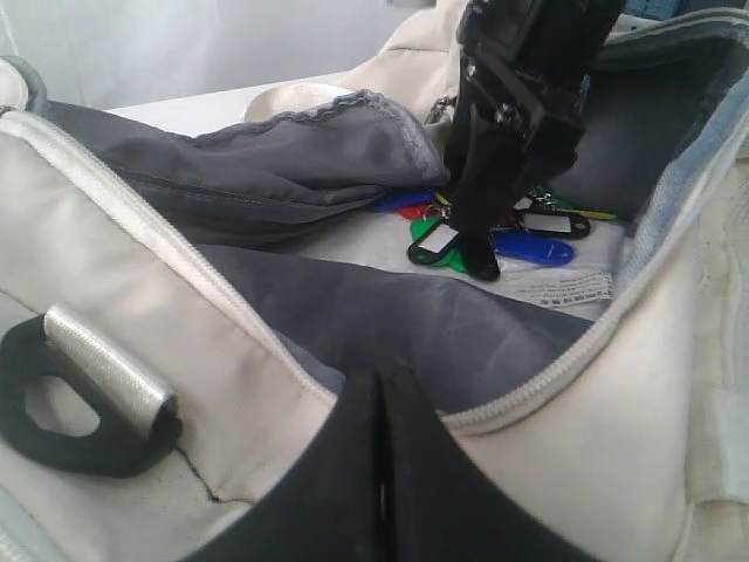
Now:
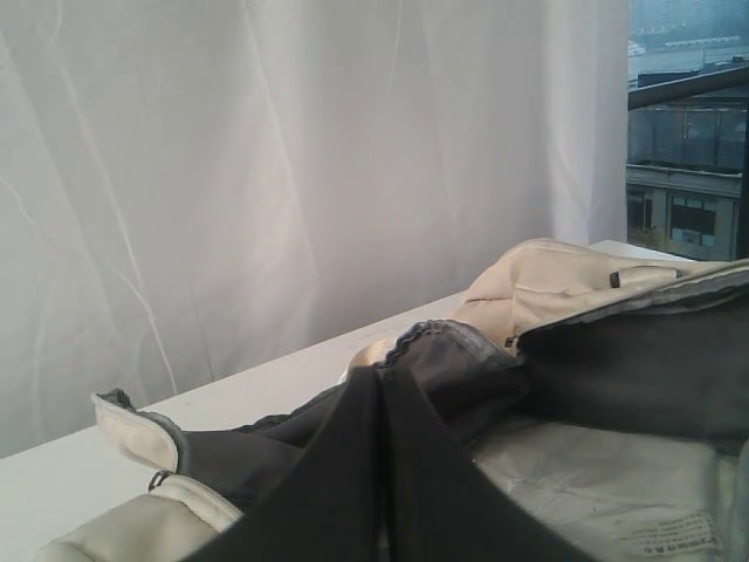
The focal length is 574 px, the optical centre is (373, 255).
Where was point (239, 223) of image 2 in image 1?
out of view
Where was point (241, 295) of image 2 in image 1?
[124, 20]
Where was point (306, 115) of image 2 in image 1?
out of view
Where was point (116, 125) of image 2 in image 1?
out of view
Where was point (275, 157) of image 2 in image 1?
out of view
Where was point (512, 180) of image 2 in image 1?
out of view
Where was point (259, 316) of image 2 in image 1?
[146, 52]
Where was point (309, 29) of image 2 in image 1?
out of view
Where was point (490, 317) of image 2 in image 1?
[416, 72]
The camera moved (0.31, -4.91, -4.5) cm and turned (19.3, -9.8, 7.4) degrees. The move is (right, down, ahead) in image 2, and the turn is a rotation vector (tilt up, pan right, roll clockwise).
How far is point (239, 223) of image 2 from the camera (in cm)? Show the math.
In image 1: out of view, so can't triangulate
Estimated depth ≈ 71.8 cm
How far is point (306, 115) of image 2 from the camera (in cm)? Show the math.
In image 1: out of view, so can't triangulate
Estimated depth ≈ 70.3 cm
